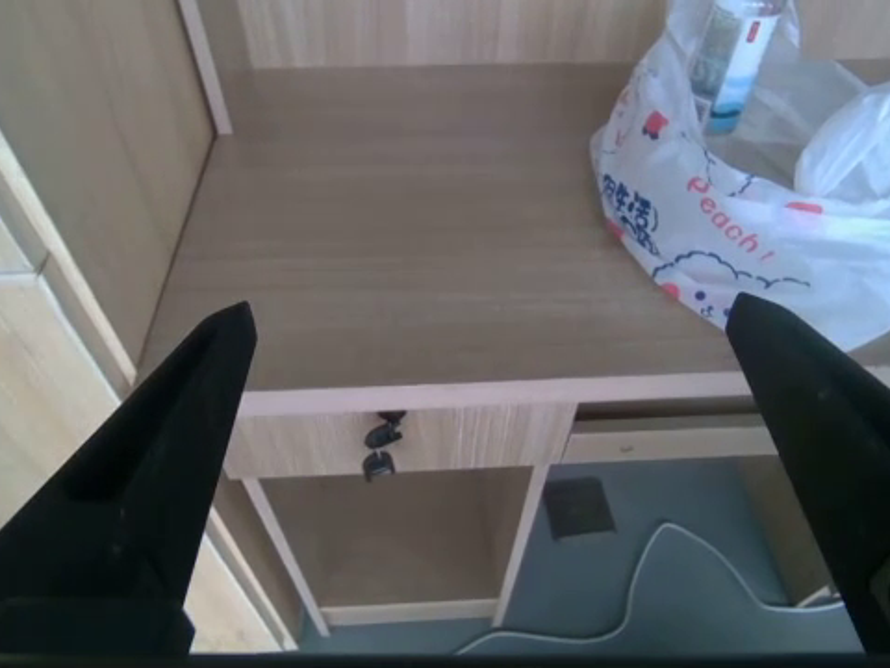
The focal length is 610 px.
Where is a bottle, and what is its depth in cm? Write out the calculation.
Position in the image: (738, 49)
Edge pixels: (699, 48), (756, 70)
Span in pixels = sqrt((756 - 699)^2 + (70 - 48)^2) = 61 px
Physical span ≈ 5.1 cm
Depth = focal length * physical span / span in pixels = 610 * 5.1 / 61 = 51.0 cm
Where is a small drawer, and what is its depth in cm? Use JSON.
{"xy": [483, 436], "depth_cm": 50.1}
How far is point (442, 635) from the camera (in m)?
0.979
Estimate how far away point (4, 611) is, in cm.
6.6
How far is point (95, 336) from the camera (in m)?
0.391
